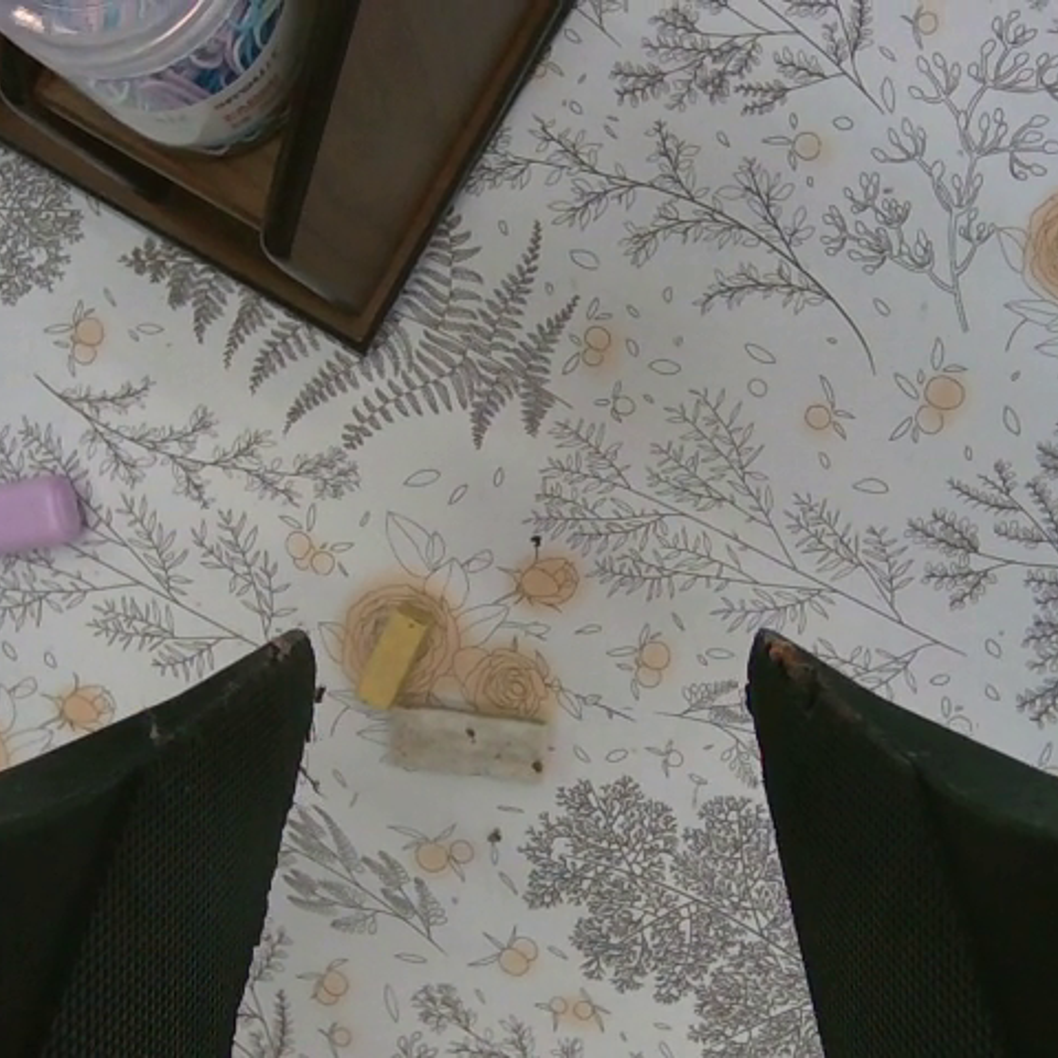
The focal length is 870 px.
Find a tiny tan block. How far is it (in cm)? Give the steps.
Location: (430, 739)
Edge pixels: (391, 734), (542, 753)
Span in the image = √((542 − 391)² + (753 − 734)²) = 152 px
Physical span ≈ 5.1 cm
Depth = focal length × physical span / span in the image = 870 × 5.1 / 152 = 29.2 cm
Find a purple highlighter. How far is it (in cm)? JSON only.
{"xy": [23, 516], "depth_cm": 28.8}
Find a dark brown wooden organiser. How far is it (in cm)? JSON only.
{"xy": [322, 214], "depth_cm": 21.3}
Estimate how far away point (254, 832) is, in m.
0.12
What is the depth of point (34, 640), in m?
0.31
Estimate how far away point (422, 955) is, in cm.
30.9
